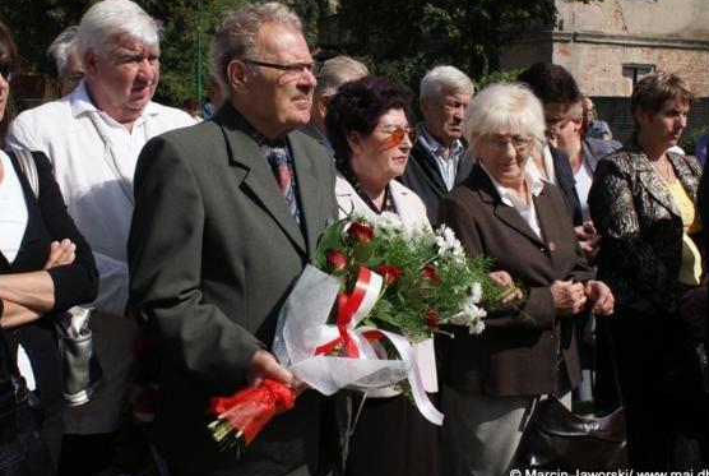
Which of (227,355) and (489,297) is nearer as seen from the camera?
(227,355)

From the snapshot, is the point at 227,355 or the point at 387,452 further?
the point at 387,452

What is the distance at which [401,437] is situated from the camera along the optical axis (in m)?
3.69

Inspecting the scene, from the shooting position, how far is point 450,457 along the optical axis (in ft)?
14.1

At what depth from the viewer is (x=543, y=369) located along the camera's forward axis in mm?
4077

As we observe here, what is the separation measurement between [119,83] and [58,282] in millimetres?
1098

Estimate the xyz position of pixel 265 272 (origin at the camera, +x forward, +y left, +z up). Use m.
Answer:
(2.91, 0.27, -0.11)

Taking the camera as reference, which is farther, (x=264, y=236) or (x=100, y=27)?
(x=100, y=27)

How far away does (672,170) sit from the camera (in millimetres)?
4865

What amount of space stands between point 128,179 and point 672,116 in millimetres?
2726

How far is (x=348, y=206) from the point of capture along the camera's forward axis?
390cm

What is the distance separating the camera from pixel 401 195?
13.7ft

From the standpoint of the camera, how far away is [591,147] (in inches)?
245

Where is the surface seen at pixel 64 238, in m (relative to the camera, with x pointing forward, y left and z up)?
(3.12, 0.96, 0.00)

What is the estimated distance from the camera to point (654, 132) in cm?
478

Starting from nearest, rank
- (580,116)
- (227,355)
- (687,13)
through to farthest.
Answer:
(227,355) < (580,116) < (687,13)

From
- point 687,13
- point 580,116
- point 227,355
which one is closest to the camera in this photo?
point 227,355

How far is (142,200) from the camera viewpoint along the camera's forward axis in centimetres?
288

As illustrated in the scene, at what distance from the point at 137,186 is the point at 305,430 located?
928mm

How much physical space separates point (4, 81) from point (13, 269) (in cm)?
61

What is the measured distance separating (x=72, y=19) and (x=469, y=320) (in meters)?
30.4

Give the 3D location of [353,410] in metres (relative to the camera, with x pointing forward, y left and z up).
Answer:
(3.56, 0.00, -0.64)

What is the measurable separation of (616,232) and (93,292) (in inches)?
103
